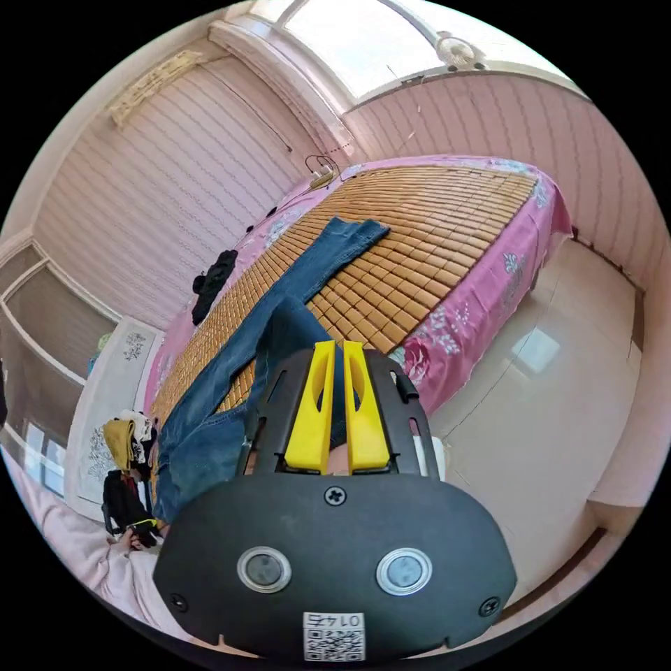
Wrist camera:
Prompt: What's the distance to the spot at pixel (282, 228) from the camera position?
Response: Maybe 36.2 in.

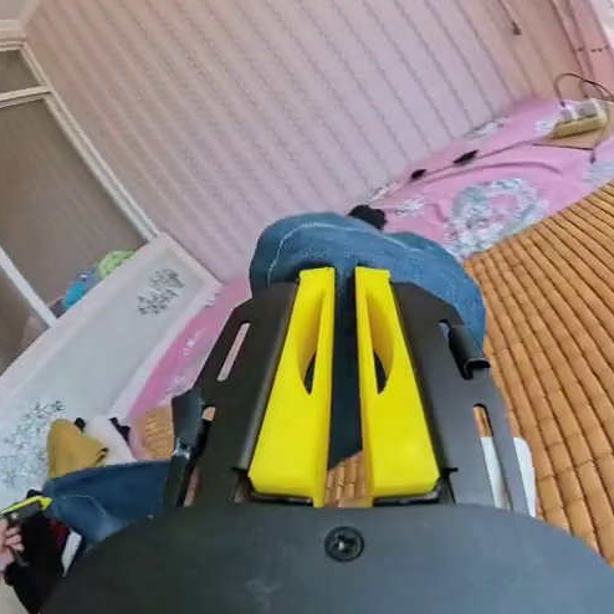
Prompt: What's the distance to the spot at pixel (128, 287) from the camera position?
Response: Maybe 72.5 in.

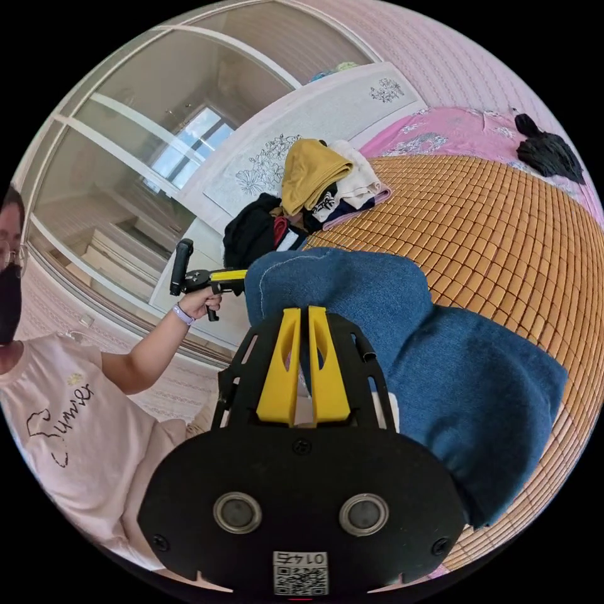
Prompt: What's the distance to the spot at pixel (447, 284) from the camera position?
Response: Maybe 11.3 in.

